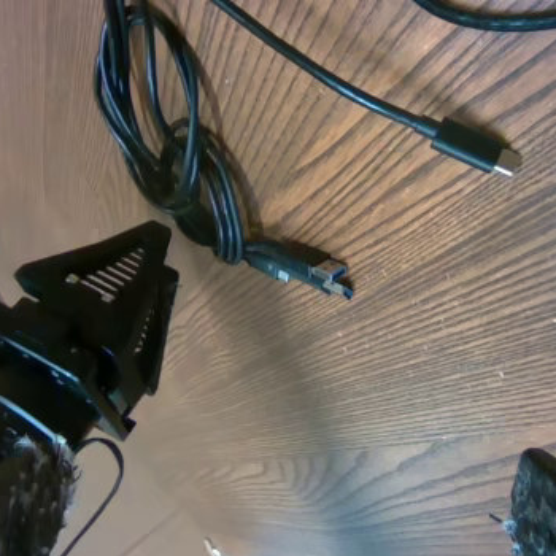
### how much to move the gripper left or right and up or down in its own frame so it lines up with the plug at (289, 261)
left: 0.6 cm and down: 3.7 cm

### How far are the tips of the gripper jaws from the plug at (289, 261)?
19.8 cm

